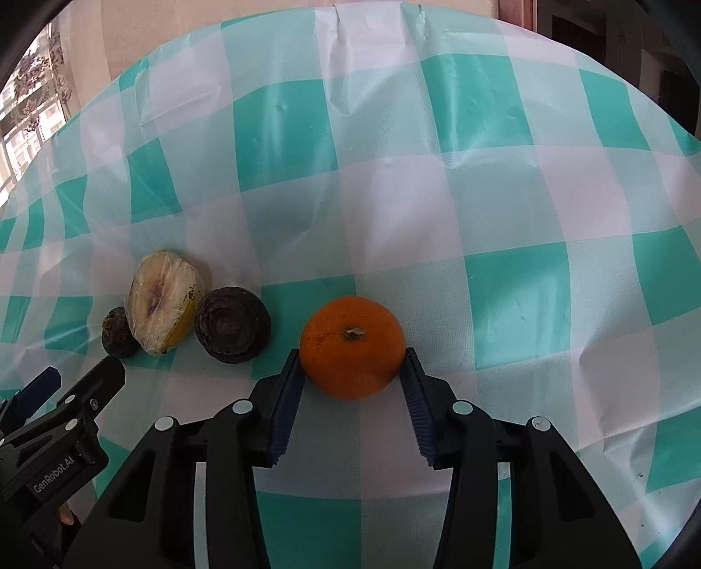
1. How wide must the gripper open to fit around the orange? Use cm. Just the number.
4.1
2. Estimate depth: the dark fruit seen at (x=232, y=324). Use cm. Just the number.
12.3
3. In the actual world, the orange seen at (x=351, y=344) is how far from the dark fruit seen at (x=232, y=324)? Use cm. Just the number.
6.4
